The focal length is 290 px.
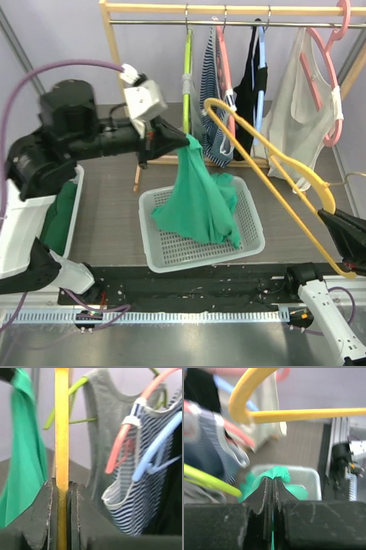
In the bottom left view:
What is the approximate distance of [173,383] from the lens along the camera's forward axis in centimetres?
87.7

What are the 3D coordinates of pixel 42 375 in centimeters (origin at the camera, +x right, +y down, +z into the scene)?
(-20.2, -34.3, 118.4)

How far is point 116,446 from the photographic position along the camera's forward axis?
424 millimetres

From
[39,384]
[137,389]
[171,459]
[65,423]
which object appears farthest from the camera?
[39,384]

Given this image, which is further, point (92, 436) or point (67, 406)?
point (92, 436)

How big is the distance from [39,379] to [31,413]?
2.926ft

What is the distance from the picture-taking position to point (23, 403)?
1.166 ft

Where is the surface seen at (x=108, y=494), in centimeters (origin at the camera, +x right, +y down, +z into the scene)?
(2.9, 6.0, 49.9)

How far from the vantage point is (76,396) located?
1.12 meters

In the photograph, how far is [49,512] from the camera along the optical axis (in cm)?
10.0

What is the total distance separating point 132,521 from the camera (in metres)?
0.54

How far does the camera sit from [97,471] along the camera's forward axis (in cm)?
60.3

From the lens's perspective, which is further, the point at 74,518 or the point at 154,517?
the point at 154,517

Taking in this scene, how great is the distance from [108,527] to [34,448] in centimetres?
29.1

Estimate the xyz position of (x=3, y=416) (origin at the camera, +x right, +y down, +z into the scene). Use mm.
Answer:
(-354, -170, 1154)

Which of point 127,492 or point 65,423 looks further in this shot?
point 127,492

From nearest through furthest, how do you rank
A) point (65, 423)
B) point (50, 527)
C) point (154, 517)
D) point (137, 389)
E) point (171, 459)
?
1. point (50, 527)
2. point (65, 423)
3. point (171, 459)
4. point (154, 517)
5. point (137, 389)

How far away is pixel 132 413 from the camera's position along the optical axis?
1.440 feet

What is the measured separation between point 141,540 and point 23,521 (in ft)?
0.21

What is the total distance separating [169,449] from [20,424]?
0.752 ft

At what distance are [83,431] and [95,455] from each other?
572mm

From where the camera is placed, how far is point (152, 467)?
0.41 meters

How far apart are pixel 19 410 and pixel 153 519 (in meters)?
0.33
